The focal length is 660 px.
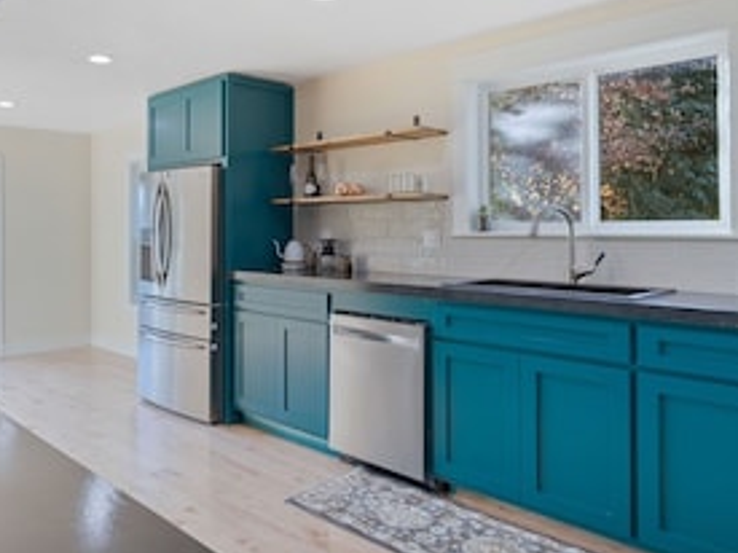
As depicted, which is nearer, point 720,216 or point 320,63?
point 720,216

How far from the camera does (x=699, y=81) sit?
3.01m

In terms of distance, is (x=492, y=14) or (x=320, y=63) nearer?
(x=492, y=14)

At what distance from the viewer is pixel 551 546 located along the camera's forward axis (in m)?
2.77

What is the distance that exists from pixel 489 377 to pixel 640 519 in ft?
2.23

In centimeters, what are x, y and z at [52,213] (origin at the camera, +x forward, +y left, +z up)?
(588, 310, 61)

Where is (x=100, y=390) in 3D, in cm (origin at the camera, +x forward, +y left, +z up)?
(473, 202, -83)

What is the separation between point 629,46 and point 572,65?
27 cm

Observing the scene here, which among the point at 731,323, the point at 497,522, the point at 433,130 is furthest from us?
the point at 433,130

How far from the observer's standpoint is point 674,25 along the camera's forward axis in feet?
9.66

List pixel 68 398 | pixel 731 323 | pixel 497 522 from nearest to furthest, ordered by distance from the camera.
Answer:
pixel 731 323
pixel 497 522
pixel 68 398

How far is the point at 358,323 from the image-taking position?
3.34 meters

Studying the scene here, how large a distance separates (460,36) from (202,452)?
2615 mm

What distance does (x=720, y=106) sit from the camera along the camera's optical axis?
9.67 feet

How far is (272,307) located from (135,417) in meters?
1.23

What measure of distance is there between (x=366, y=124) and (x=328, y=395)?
1614 millimetres

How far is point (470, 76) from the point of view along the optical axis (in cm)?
353

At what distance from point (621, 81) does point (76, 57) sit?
9.32ft

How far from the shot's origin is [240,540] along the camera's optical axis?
2.63 meters

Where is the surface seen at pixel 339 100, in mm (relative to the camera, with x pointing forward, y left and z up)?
(4121, 219, 1140)

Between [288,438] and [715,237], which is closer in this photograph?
[715,237]

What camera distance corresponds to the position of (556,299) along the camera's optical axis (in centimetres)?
274

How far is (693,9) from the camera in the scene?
2892mm
